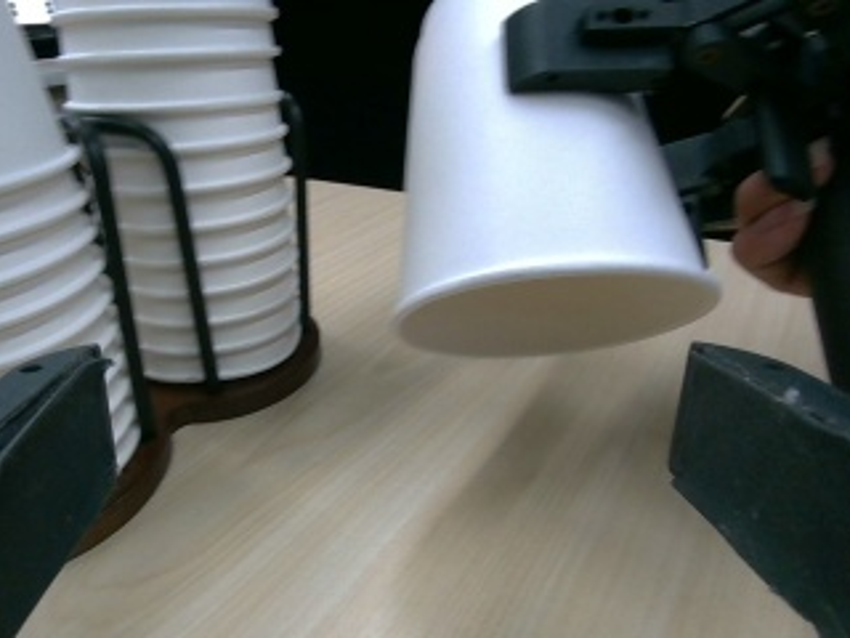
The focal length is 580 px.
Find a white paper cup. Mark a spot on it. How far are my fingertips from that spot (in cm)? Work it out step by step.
Where the fingertips would meet: pixel (398, 352), depth ≈ 11.2 cm
White paper cup: pixel (171, 27), depth ≈ 19.6 cm
Ahead = object depth − fingertip depth = 19.6 − 11.2 = 8.4 cm
Right of the fingertips ≈ -7.0 cm
Down from the fingertips ≈ -10.6 cm
Straight-line distance = √(ahead² + right² + down²) = √(8.4² + (-7.0)² + (-10.6)²) = 15.2 cm
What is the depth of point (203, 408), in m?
0.252
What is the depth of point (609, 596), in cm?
17.2
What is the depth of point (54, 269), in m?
0.174
